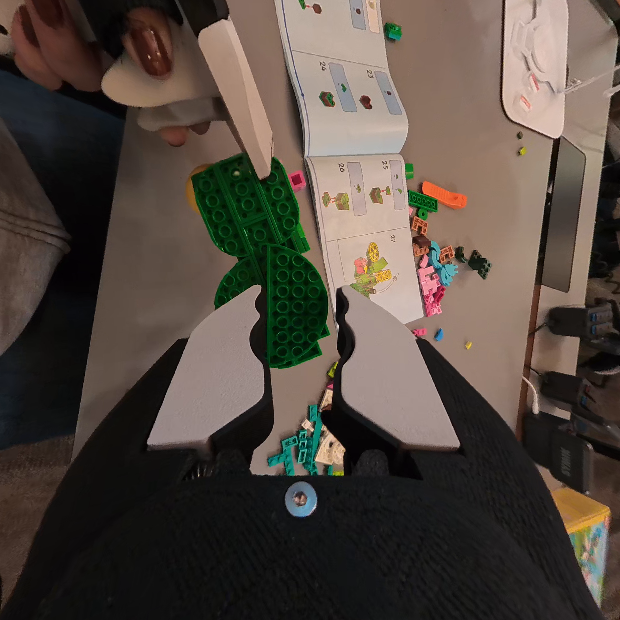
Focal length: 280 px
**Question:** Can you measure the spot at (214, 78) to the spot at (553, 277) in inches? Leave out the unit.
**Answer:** 23.5

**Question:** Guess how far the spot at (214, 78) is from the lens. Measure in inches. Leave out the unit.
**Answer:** 4.3

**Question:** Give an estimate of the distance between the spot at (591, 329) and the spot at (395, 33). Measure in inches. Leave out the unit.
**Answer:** 20.0

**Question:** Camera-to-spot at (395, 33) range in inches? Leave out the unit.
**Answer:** 11.9

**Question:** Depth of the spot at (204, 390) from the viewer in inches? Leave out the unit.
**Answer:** 2.9

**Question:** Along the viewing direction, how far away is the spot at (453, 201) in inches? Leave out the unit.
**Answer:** 14.1

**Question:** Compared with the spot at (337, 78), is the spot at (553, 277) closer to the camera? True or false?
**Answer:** False.

